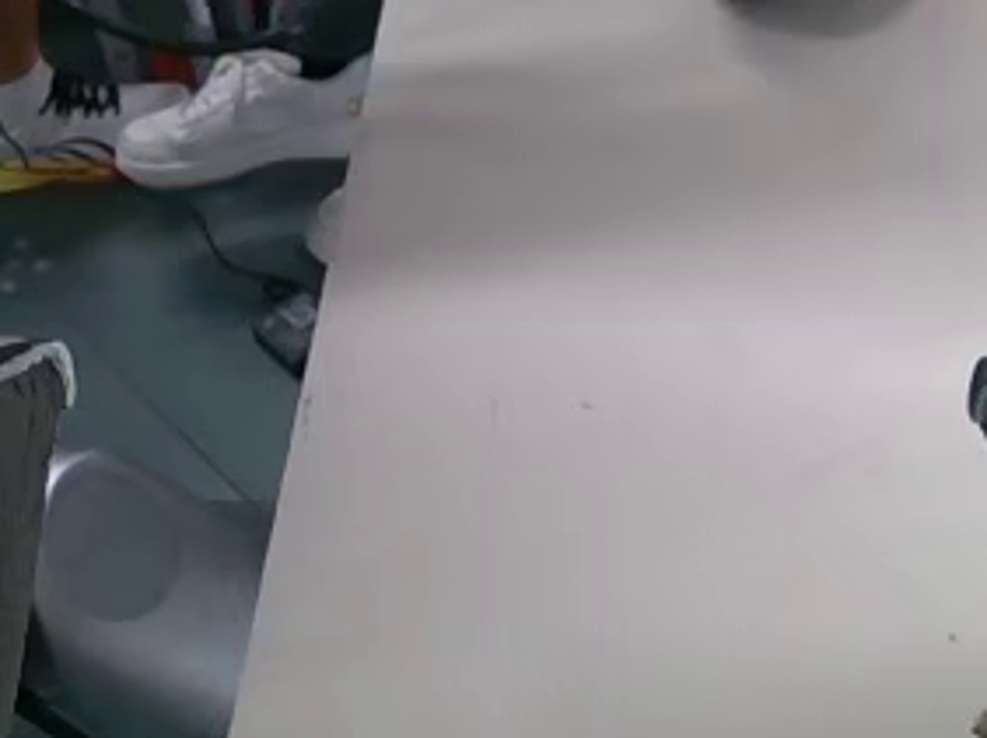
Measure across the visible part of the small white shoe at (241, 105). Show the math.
Physical size ≈ 11.6 cm
Opposite edges: (232, 56), (253, 169)
Size in pixels = sqrt((253 - 232)^2 + (169 - 56)^2) = 115 px
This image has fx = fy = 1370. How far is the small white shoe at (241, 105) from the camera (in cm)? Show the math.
Depth = focal length * physical size / size in pixels = 1370 * 11.6 / 115 = 138.2 cm
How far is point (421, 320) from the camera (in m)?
0.384
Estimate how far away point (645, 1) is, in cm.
46.8
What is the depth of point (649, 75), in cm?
44.3
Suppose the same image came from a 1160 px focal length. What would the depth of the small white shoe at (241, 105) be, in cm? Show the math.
Depth = focal length * physical size / size in pixels = 1160 * 11.6 / 115 = 117.0 cm
